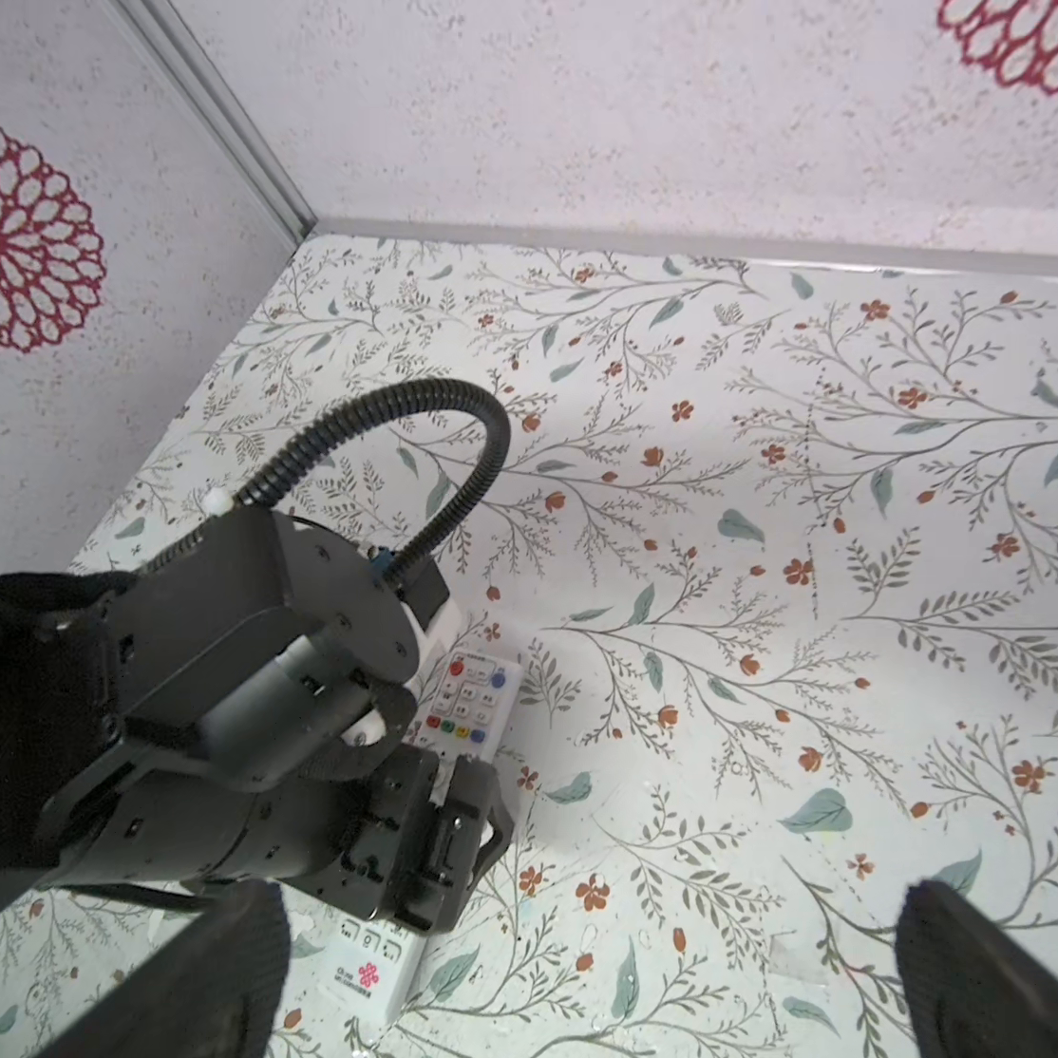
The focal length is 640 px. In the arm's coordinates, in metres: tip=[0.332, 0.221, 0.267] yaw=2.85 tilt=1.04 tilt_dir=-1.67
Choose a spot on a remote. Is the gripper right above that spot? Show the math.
Remote: pixel (464, 706)
Going straight down, the gripper lands at: (757, 948)
Offset right in the picture ≈ -0.162 m
Offset up in the picture ≈ 0.125 m
Picture right, in the arm's axes = (cos(yaw), sin(yaw)) = (cos(2.85), sin(2.85)) = (-0.958, 0.287)
Picture up, in the arm's axes = (-sin(yaw), cos(yaw)) = (-0.287, -0.958)
Move = offset right * picture right + offset up * picture up = -0.162 * (-0.958, 0.287) + 0.125 * (-0.287, -0.958) = (0.119, -0.166) m
Target = tip + move = (0.332, 0.221) + (0.119, -0.166) = (0.451, 0.055) m
Distance to move = sqrt(0.119^2 + (-0.166)^2) = 0.204 m
Lined up (within 0.02 m)? 0.204 >= 0.02, so no
